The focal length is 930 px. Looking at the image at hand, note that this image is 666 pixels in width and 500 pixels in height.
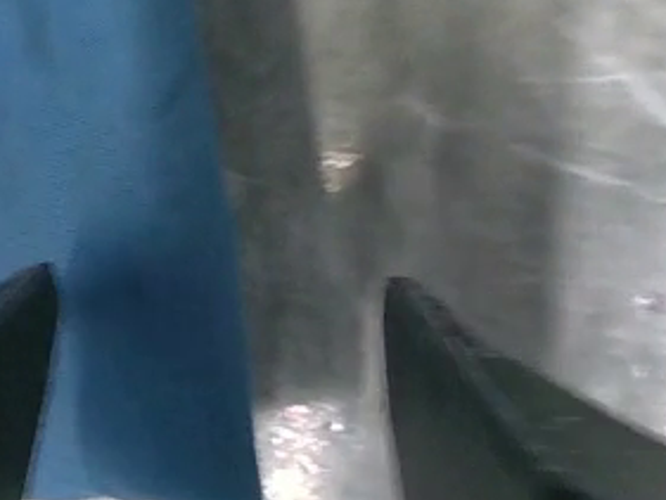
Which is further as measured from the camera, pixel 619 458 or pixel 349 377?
pixel 349 377

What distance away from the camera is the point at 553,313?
185 mm

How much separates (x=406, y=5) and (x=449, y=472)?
108mm

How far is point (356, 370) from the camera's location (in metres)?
0.194

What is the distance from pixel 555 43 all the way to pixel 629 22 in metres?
0.014

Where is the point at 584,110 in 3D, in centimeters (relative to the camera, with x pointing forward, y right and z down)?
(17.9, 4.7, -2.7)

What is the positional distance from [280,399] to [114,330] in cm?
4.4

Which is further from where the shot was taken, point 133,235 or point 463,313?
point 463,313

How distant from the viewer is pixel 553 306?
185 mm

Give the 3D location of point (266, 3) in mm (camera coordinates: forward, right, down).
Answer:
(188, -14, -51)

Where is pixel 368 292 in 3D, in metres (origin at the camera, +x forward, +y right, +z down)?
(0.192, 0.007, 0.008)

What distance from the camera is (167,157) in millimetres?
162

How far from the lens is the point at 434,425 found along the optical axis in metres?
0.108

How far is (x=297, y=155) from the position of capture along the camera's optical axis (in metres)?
0.191

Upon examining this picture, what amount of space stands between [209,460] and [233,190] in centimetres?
5.6

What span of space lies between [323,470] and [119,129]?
0.278ft

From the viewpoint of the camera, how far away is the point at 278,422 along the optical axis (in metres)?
0.199

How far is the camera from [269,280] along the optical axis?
0.196 metres

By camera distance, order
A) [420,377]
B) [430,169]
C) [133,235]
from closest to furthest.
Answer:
[420,377], [133,235], [430,169]

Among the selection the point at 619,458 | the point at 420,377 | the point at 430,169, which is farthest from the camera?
the point at 430,169

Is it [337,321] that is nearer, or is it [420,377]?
[420,377]

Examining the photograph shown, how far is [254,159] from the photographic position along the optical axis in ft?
0.633
